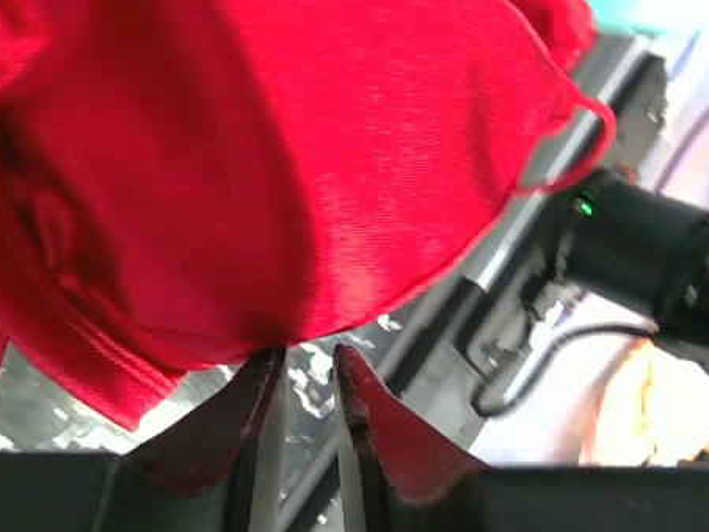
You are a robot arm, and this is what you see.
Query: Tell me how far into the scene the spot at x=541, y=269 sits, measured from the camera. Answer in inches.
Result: 13.4 in
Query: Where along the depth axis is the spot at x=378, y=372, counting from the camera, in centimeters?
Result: 29.3 cm
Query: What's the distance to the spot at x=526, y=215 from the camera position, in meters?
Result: 0.326 m
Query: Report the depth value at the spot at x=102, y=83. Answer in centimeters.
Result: 11.6 cm
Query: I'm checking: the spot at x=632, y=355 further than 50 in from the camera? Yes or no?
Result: no
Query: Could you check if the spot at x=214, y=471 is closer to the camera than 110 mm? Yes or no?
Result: yes
